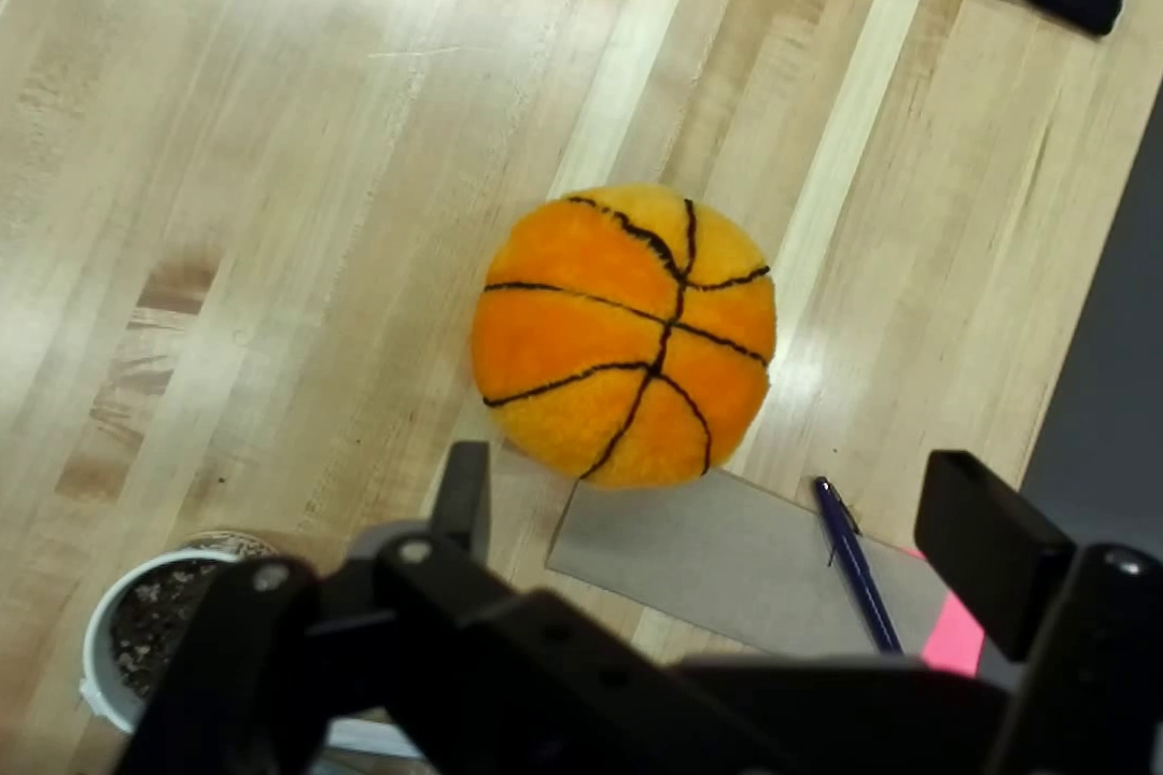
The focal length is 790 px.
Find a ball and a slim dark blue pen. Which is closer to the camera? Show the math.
Ball: at (622, 321), depth ~ 30.9 cm
Slim dark blue pen: at (848, 552), depth ~ 43.1 cm
Depths: 30.9 < 43.1
Answer: ball
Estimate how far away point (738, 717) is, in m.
0.076
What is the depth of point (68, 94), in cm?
35.8
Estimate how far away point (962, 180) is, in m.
0.457
